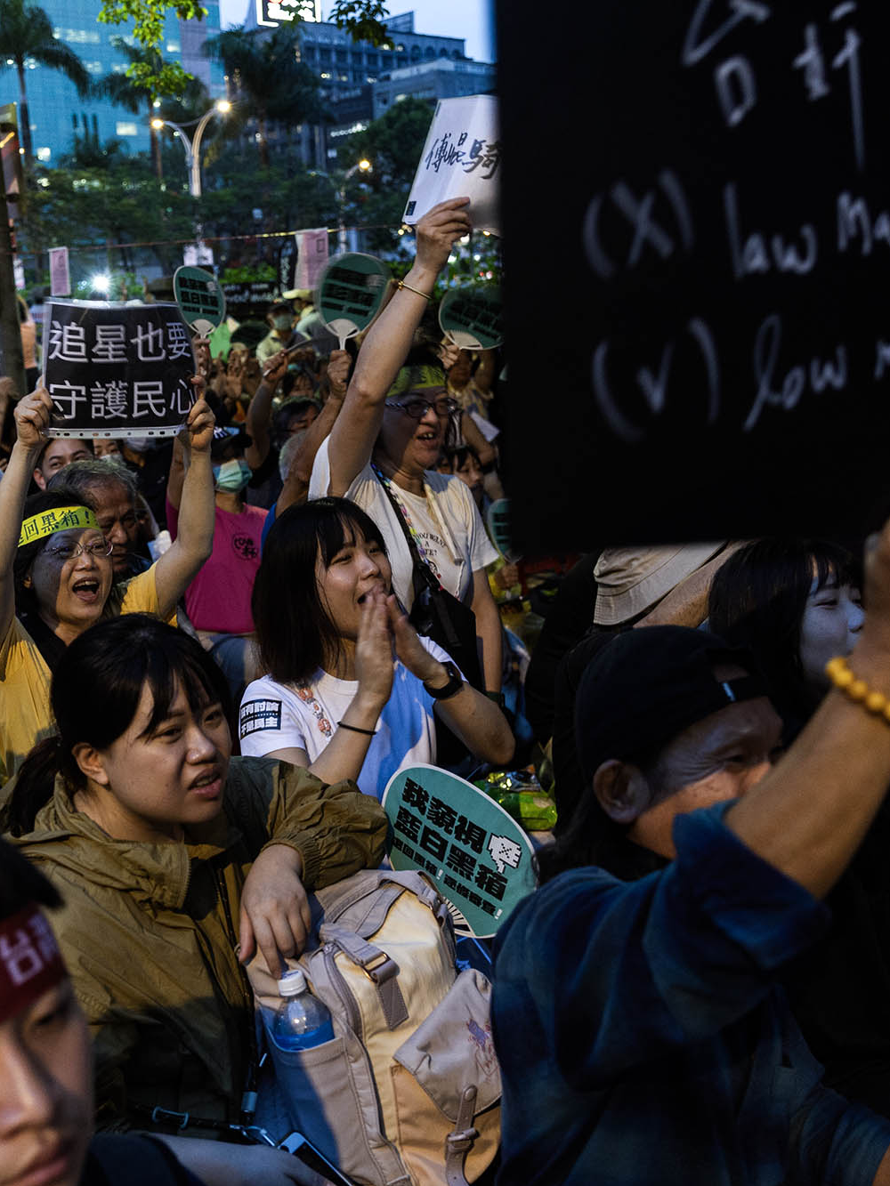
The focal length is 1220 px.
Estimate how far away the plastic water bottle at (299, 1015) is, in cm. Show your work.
Edges: (298, 969), (298, 1051)
Physical size ≈ 15.1 cm
Size in the image = 1051 - 969 = 82 px
Distance = focal length · physical size / size in the image = 1220 · 15.1 / 82 = 224.7 cm
